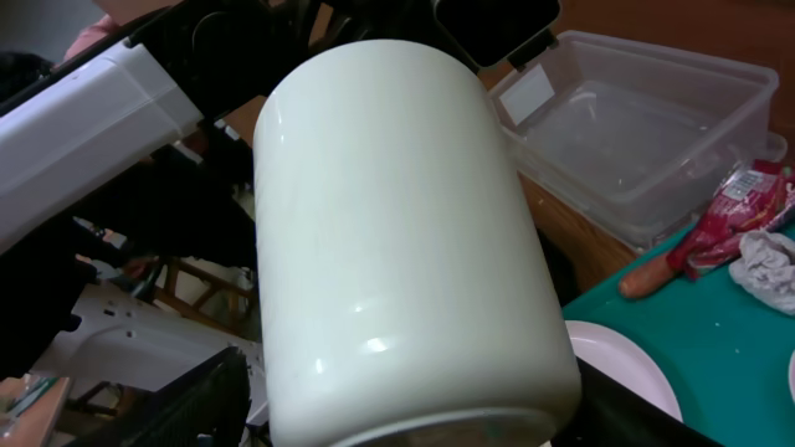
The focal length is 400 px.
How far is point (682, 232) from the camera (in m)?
0.414
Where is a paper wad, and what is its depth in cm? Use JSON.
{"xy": [770, 266], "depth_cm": 32.2}
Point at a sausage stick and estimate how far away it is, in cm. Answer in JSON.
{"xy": [646, 279], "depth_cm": 39.6}
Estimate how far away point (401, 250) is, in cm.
7.0
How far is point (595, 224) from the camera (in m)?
0.491
